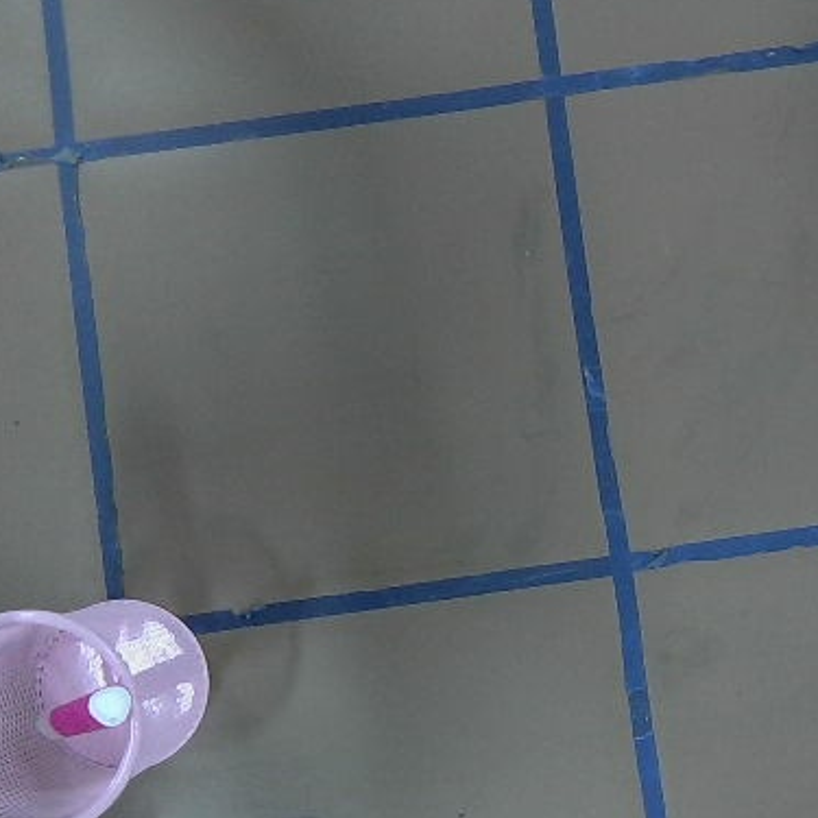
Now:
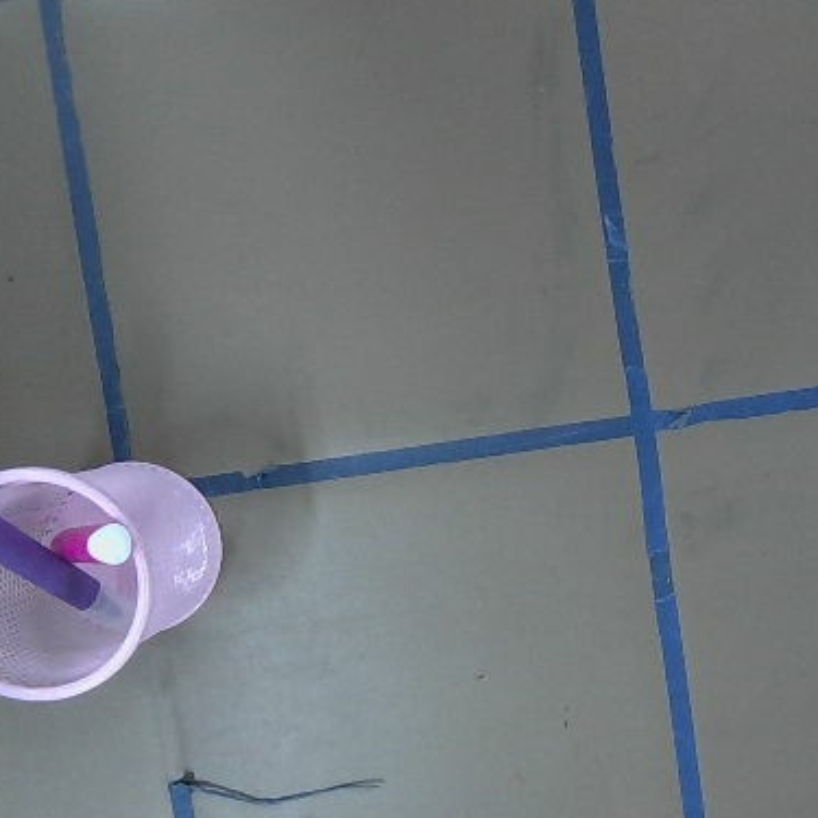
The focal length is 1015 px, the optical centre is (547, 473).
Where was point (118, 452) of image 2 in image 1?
[112, 590]
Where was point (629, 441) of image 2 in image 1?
[608, 581]
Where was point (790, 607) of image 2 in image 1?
[766, 745]
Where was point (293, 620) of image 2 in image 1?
[277, 758]
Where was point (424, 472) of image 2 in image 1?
[409, 610]
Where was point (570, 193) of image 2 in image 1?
[551, 347]
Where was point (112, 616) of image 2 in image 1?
[101, 755]
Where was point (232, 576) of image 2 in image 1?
[217, 713]
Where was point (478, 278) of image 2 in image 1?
[464, 425]
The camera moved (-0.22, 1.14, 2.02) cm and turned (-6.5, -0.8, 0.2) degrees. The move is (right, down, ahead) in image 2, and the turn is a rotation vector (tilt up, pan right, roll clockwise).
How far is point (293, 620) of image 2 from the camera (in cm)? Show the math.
In image 1: (277, 758)
Lens distortion: small
Without the rotation = (277, 758) rotated by (6.5, 0.8, -0.2) degrees = (299, 637)
Shift in y = 637 - 620 = 17 px
Pixels from centre = 637 - 473 = 164 px
Depth = (focal length × move down - pixels from centre × move ahead) / shift = (1015 × 1.14 - 164 × 2.02) / 17 = (1157.1 - 331.28) / 17 = 825.82 / 17 = 48.6 cm
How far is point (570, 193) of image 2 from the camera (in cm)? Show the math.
In image 1: (551, 347)
Lens distortion: small
Without the rotation = (551, 347) rotated by (6.5, 0.8, -0.2) degrees = (565, 228)
Shift in y = 228 - 193 = 35 px
Pixels from centre = 228 - 473 = -245 px
Depth = (focal length × move down - pixels from centre × move ahead) / shift = (1015 × 1.14 - (-245) × 2.02) / 35 = (1157.1 - (-494.9)) / 35 = 1652 / 35 = 47.2 cm
